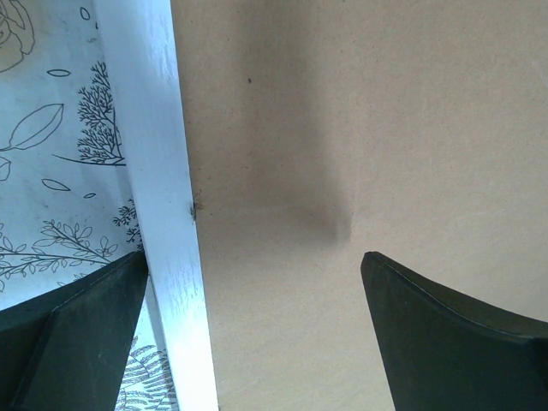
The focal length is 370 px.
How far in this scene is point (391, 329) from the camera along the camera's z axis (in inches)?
4.64

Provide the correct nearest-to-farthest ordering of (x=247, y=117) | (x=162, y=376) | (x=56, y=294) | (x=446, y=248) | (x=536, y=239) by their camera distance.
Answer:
(x=56, y=294)
(x=247, y=117)
(x=162, y=376)
(x=446, y=248)
(x=536, y=239)

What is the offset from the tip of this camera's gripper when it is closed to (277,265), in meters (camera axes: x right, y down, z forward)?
(0.009, 0.007, 0.020)

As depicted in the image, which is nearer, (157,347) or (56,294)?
(56,294)

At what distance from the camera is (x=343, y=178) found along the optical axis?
162 millimetres

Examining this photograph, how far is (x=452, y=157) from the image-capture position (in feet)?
0.594

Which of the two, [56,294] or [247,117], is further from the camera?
[247,117]

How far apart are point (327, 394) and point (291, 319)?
0.251 ft

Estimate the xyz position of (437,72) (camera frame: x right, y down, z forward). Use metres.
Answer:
(0.069, -0.056, 0.157)

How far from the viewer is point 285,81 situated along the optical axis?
13.4 centimetres

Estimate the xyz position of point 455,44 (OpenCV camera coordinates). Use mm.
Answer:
(75, -66, 154)

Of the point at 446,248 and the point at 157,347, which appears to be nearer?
the point at 157,347

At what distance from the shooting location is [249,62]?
126 millimetres

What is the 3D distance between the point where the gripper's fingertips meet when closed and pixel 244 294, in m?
0.029

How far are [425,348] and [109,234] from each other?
114 mm

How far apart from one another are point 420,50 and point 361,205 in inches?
2.70

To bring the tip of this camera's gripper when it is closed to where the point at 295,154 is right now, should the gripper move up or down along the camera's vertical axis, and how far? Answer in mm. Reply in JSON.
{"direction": "up", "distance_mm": 41}

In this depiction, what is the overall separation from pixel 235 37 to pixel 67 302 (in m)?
0.093

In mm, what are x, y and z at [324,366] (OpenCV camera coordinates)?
(29, 95, 215)

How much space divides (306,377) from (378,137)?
0.142m

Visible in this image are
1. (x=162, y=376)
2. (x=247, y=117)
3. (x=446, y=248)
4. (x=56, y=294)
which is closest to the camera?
(x=56, y=294)

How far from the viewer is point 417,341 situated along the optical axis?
0.099 metres

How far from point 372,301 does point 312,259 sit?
4.3 centimetres

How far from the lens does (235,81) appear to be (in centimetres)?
12.7

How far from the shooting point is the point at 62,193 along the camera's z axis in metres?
0.125

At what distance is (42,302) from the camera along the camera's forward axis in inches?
3.46

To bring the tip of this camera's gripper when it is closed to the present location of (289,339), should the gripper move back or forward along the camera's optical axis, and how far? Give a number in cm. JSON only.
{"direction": "forward", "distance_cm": 4.5}
